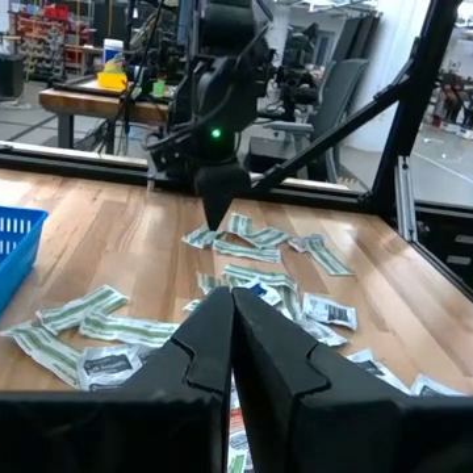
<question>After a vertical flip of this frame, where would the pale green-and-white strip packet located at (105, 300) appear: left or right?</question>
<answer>left</answer>
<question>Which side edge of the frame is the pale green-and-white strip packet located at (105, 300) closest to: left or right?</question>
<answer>left</answer>
